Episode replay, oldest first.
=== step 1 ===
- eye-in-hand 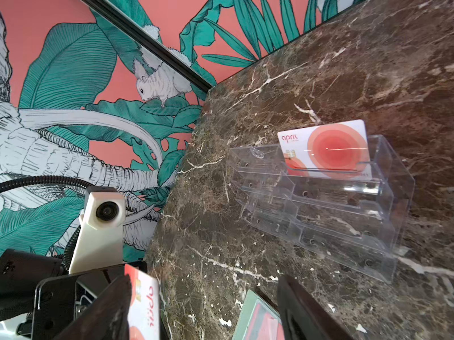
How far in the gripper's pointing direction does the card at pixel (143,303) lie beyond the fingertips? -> The approach depth from the fingertips to the card at pixel (143,303) is about 0.7 centimetres.
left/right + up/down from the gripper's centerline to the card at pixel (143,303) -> The end effector points straight at the card at pixel (143,303) after shifting 3.3 centimetres left and 2.5 centimetres down.
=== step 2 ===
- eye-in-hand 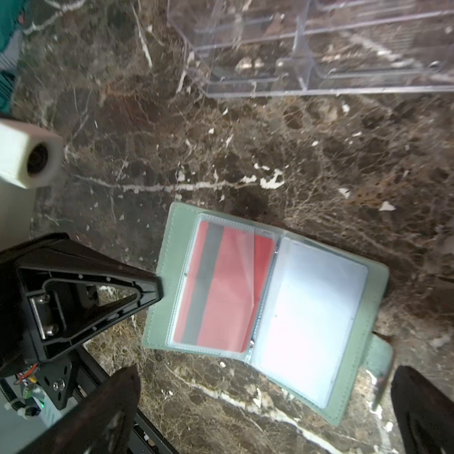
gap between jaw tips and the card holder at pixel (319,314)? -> Measured at the fingertips, my distance to the card holder at pixel (319,314) is 8.7 centimetres.
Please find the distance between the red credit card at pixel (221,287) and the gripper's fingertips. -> Straight-line range from the fingertips to the red credit card at pixel (221,287): 9.6 centimetres.
